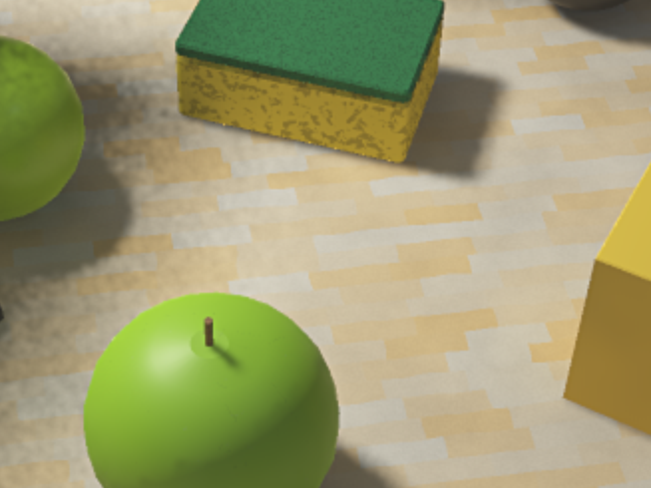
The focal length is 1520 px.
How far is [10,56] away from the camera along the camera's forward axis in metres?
0.53

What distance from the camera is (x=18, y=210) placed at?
540 millimetres

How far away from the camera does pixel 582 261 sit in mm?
558

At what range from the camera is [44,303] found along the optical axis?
0.54 metres

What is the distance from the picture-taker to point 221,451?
0.42 m

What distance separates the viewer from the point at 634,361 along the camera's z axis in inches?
19.10

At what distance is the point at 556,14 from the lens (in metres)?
0.66

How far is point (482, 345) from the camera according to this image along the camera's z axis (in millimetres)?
529

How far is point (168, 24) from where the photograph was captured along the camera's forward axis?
2.118 ft
